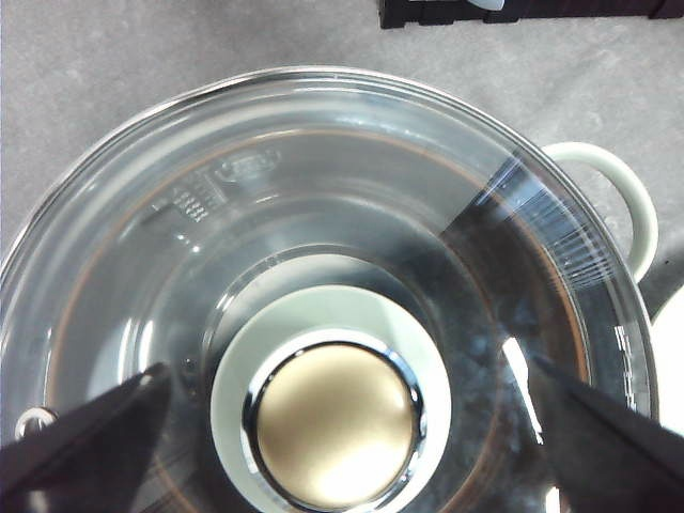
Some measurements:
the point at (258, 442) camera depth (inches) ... 4.6
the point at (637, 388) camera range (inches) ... 7.2
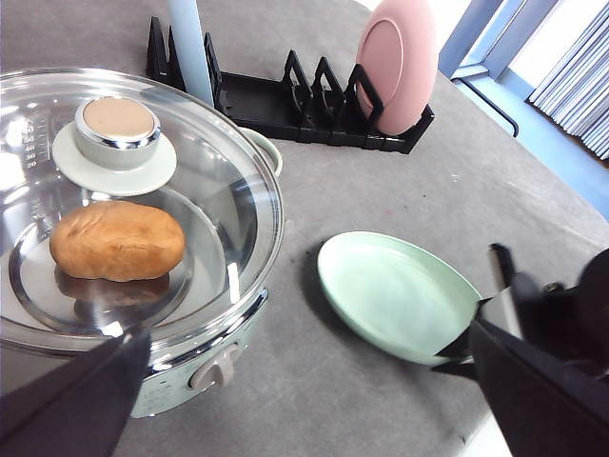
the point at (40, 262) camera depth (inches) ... 13.8
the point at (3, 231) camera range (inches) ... 13.3
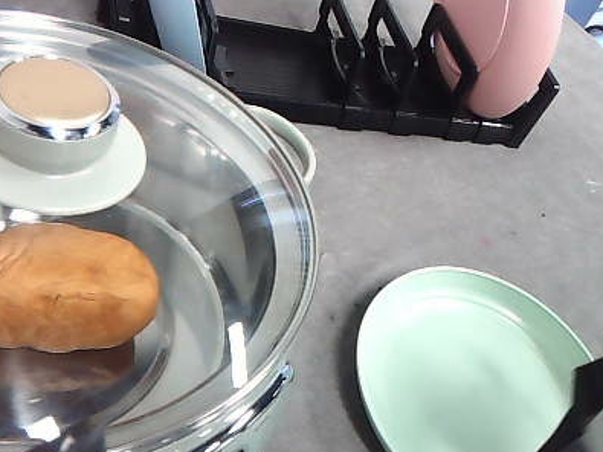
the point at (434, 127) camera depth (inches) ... 26.3
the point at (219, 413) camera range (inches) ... 10.8
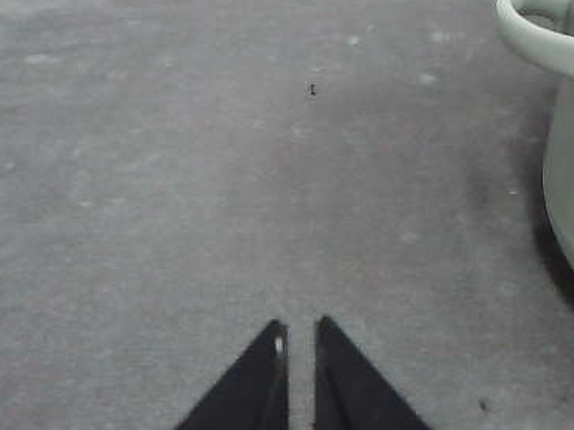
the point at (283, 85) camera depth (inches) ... 18.9
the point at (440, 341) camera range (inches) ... 11.2
